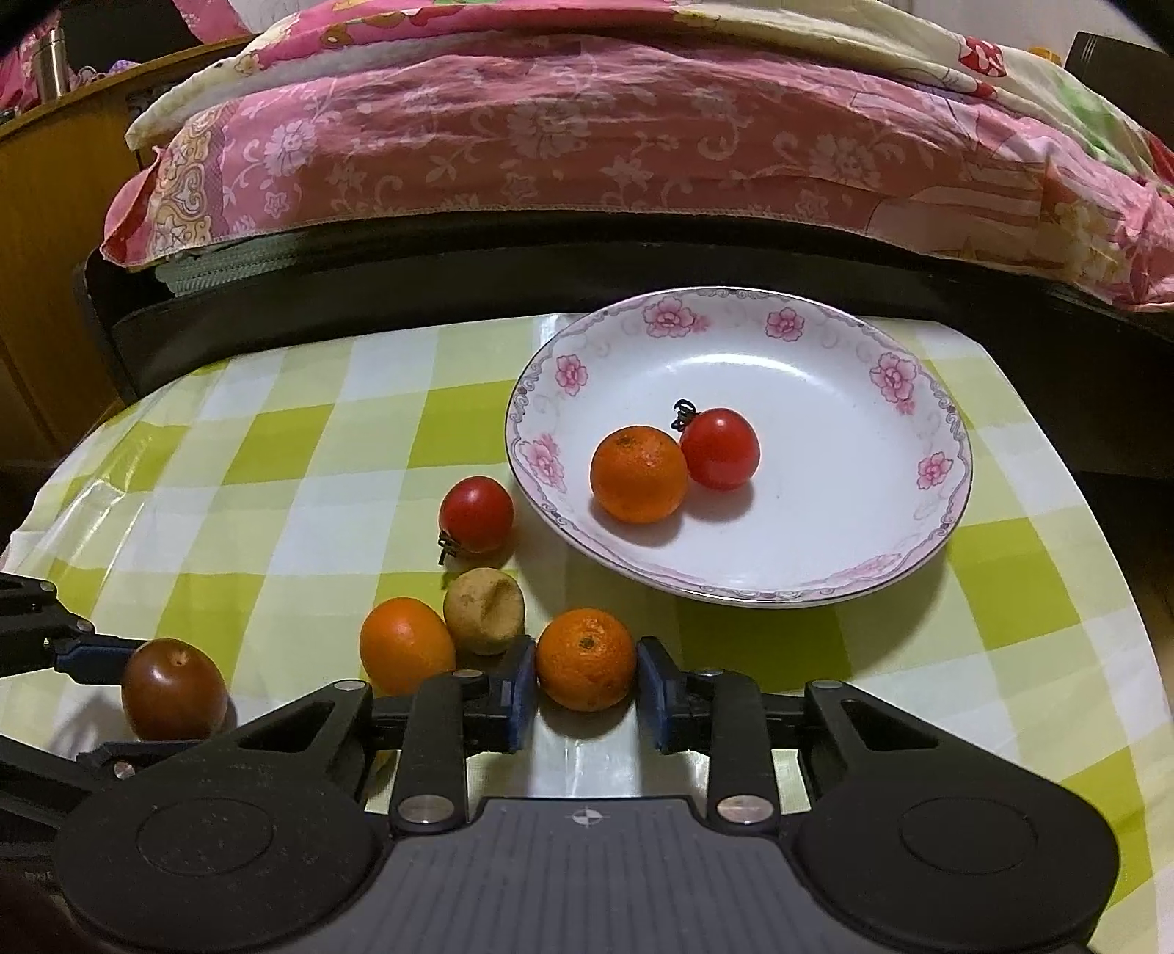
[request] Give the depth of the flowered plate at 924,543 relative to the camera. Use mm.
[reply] Seen from the camera, the flowered plate at 924,543 lies at a depth of 151mm.
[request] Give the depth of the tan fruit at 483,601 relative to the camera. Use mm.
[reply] Seen from the camera, the tan fruit at 483,601 lies at a depth of 169mm.
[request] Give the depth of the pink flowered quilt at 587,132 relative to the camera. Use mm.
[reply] Seen from the camera, the pink flowered quilt at 587,132 lies at a depth of 238mm.
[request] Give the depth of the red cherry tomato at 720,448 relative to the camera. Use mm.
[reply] Seen from the camera, the red cherry tomato at 720,448 lies at a depth of 191mm.
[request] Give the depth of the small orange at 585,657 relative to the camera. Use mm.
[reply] Seen from the camera, the small orange at 585,657 lies at a depth of 138mm.
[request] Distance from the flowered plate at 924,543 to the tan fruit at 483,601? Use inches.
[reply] Going straight from the tan fruit at 483,601 to the flowered plate at 924,543 covers 5.6in.
